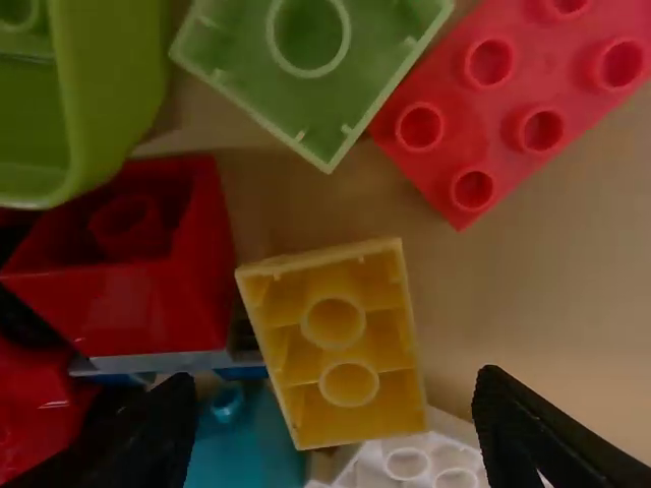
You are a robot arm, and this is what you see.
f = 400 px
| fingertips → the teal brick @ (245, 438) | 2.9cm |
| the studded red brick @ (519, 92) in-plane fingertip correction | Right by 3.5cm / up by 6.6cm |
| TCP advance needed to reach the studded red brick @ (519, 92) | 1.1cm |
